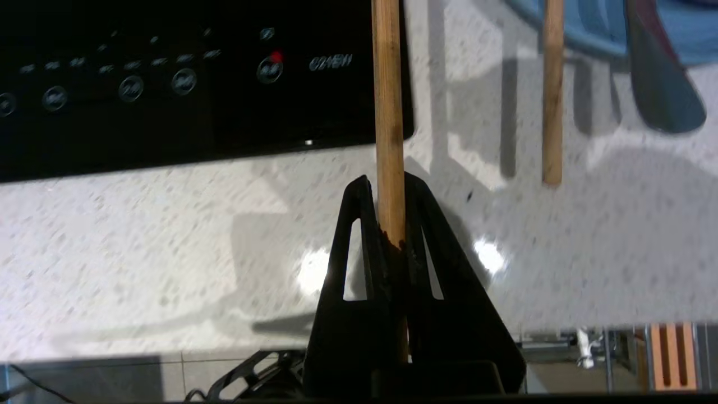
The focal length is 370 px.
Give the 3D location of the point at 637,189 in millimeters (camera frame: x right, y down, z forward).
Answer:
(134, -8, 173)

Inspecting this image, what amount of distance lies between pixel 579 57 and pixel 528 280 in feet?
0.37

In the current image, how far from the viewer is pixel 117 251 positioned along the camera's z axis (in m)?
0.21

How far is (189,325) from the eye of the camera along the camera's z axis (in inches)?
7.98

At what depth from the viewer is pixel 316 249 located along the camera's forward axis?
0.19m

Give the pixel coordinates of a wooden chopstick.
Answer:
[388, 112]

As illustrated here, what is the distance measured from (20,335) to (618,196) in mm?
340

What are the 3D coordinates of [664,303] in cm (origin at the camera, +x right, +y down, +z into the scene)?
(14.4, 4.5, 17.0)

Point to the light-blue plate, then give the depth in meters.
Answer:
(594, 28), 0.170 meters

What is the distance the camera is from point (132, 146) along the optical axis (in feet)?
0.67

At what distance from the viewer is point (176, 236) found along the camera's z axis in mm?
205

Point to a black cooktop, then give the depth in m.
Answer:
(168, 84), 0.201 m

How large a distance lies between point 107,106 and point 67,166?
4.2 cm

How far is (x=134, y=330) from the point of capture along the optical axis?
0.21 meters

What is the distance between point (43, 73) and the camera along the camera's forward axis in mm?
212

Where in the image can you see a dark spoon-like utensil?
(662, 84)

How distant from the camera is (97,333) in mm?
211

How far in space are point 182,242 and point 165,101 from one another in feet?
0.26
